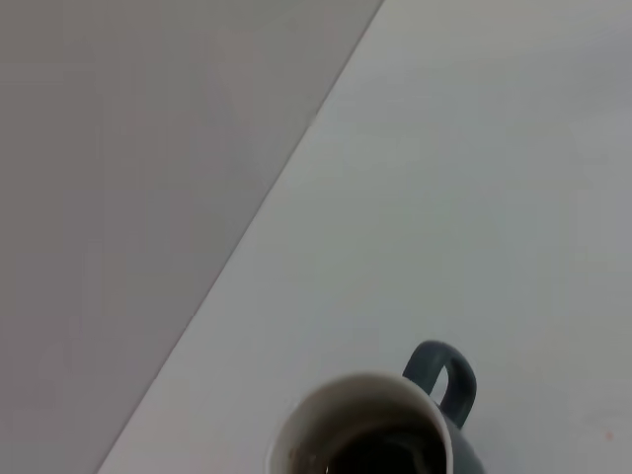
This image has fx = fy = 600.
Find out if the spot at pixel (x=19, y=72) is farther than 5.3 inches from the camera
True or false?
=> true
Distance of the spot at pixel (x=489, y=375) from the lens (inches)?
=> 13.0 inches
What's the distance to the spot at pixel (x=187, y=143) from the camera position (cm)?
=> 41.2 centimeters
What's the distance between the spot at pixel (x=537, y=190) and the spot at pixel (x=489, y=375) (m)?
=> 0.141 meters
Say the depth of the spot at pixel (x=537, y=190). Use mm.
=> 404 millimeters
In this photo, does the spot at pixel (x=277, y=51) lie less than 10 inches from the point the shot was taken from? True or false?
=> false
